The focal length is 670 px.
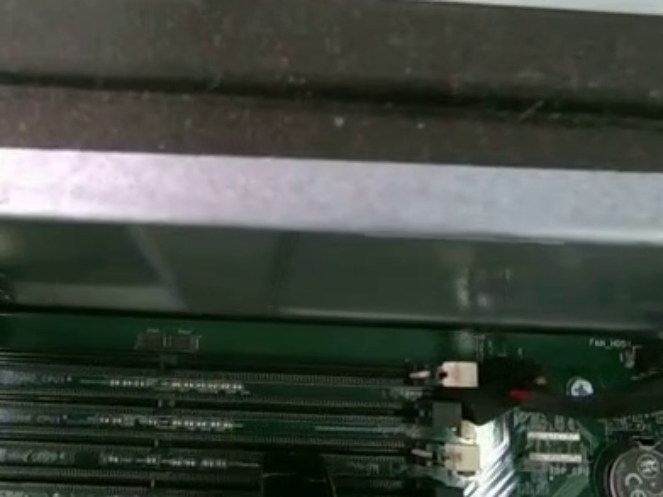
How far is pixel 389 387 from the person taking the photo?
0.192m

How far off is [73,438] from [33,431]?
0.011 m

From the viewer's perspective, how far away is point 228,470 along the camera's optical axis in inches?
7.20

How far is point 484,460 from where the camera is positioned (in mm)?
194

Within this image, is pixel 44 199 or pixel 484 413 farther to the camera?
pixel 484 413

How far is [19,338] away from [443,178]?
16.7 centimetres

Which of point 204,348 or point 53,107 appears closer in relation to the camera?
point 53,107

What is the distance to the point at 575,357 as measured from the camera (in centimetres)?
20.4

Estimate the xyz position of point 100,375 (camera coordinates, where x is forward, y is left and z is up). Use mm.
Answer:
(184, 64, -35)

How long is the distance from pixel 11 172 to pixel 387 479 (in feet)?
0.528

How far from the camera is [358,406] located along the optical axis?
19.1cm

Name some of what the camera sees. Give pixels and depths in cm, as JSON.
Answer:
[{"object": "case wall", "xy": [272, 197], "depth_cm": 4.9}]

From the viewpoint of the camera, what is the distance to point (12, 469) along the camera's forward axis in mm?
176

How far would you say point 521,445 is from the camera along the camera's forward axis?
0.644 feet

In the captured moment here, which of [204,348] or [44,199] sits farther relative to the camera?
[204,348]

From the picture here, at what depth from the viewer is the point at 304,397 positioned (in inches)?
7.47

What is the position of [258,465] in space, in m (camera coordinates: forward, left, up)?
(0.184, 0.020, -0.059)

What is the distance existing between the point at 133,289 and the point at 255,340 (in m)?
0.040
